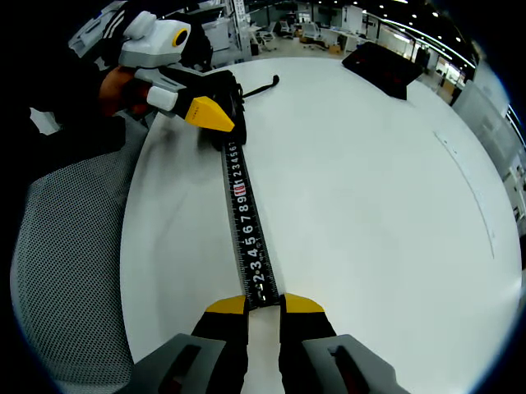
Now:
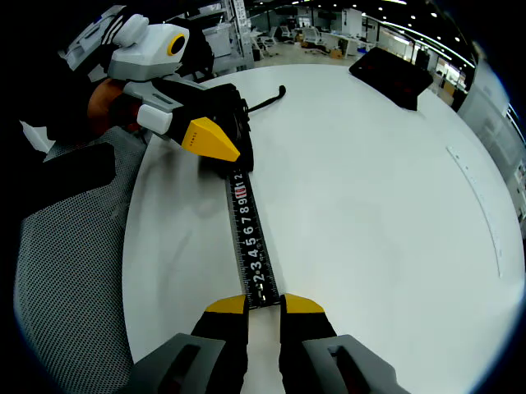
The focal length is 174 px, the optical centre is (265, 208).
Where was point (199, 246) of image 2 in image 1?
[195, 211]
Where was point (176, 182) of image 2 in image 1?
[175, 158]
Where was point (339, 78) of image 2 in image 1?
[332, 69]
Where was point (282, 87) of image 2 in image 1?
[276, 77]
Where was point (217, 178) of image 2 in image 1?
[213, 149]
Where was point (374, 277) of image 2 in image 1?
[360, 240]
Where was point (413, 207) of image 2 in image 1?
[399, 181]
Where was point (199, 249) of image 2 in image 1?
[194, 213]
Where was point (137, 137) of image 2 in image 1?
[140, 122]
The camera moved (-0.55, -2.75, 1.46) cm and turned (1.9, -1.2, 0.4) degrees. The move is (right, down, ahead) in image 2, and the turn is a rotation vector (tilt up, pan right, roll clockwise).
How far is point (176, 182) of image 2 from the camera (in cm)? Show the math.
Same point in image 1: (175, 158)
Lens distortion: too large to triangulate
Estimated depth ≈ 19.6 cm
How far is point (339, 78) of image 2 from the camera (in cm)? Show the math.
Same point in image 1: (332, 69)
Lens distortion: too large to triangulate
Estimated depth ≈ 31.4 cm
